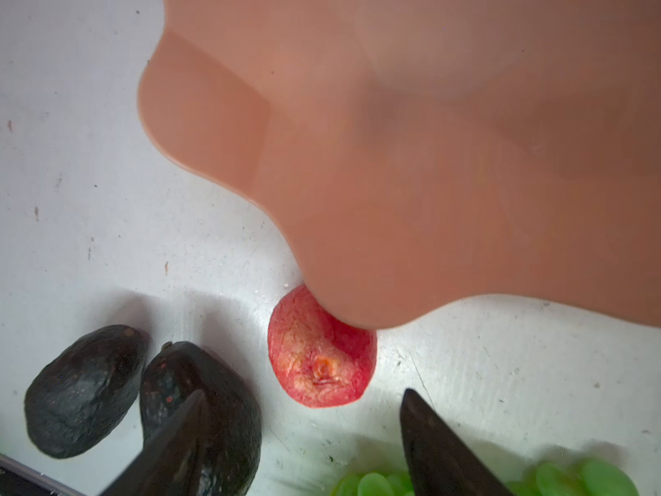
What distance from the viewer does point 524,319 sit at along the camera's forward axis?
153mm

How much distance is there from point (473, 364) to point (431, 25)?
162 mm

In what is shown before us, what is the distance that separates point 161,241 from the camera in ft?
0.594

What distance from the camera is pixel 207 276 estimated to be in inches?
7.05

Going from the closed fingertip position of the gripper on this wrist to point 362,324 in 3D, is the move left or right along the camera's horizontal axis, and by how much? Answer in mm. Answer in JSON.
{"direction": "right", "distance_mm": 22}

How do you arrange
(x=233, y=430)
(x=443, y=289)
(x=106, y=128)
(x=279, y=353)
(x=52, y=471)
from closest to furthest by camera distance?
(x=443, y=289) → (x=279, y=353) → (x=233, y=430) → (x=106, y=128) → (x=52, y=471)

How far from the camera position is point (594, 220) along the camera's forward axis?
4.20 inches

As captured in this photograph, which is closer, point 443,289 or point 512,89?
point 443,289

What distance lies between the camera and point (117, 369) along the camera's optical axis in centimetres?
16.1

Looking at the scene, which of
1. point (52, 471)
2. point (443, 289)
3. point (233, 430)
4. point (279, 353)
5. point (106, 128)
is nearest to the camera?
point (443, 289)

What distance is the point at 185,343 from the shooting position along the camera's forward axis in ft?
0.518

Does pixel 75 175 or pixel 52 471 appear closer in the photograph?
pixel 75 175

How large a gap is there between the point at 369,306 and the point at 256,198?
60mm

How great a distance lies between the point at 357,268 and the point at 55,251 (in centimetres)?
24.5

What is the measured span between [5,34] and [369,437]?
367 millimetres

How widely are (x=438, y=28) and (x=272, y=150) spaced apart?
9.5 cm

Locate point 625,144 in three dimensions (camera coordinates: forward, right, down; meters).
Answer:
(0.113, 0.106, -0.035)

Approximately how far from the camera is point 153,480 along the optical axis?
57 mm

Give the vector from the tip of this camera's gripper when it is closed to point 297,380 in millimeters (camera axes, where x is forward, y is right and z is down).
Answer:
(31, -4, 6)

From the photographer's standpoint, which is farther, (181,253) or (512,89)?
(181,253)

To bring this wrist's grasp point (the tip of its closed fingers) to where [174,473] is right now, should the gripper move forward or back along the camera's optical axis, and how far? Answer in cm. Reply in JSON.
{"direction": "back", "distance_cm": 2.7}

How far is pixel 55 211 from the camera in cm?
19.2

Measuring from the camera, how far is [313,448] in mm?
185

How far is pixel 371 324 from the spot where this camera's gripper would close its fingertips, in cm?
3.6

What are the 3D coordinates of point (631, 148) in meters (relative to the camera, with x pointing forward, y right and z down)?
(0.112, 0.106, -0.033)

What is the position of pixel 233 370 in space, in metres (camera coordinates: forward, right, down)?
(0.187, -0.068, 0.080)

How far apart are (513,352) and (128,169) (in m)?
0.256
